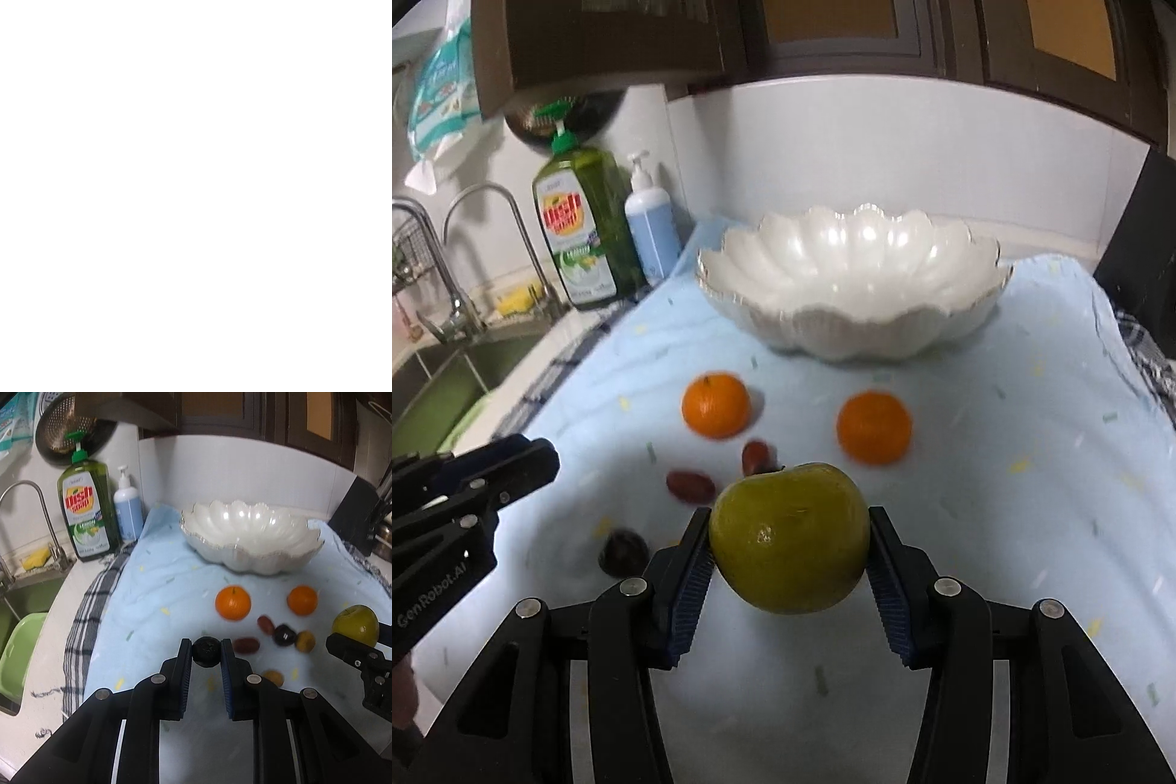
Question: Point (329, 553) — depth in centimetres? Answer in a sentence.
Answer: Relative to the camera, point (329, 553) sits at a depth of 36.6 cm.

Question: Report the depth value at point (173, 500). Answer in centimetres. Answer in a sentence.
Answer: Along the camera's viewing axis, point (173, 500) is 42.9 cm out.

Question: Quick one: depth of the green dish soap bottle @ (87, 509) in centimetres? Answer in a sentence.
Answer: The green dish soap bottle @ (87, 509) appears at a camera distance of 29.6 cm.

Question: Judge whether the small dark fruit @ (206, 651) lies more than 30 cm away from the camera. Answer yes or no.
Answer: No.

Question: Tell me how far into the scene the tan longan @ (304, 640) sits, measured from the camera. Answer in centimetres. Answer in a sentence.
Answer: Looking through the camera, the tan longan @ (304, 640) is about 18.0 cm away.

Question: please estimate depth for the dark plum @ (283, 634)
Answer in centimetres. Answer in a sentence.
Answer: In this image, the depth of the dark plum @ (283, 634) is roughly 18.9 cm.

